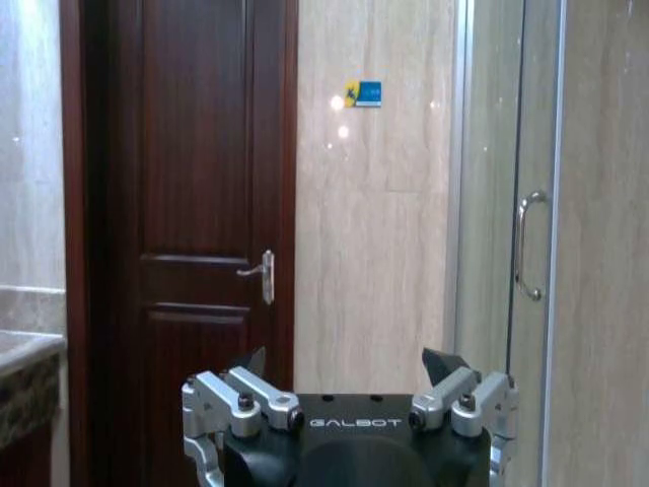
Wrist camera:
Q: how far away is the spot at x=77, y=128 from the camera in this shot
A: 112.9 cm.
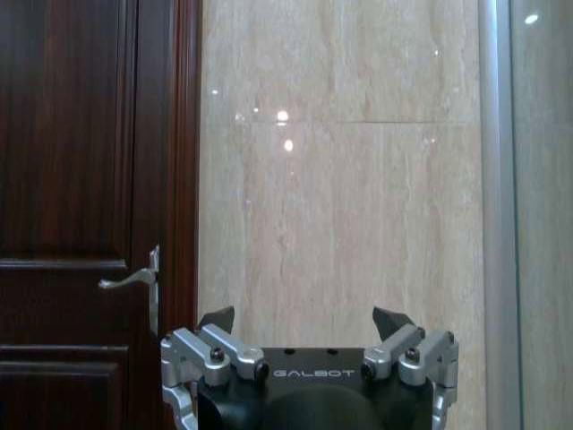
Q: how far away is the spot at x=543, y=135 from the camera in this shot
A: 50.3 cm.
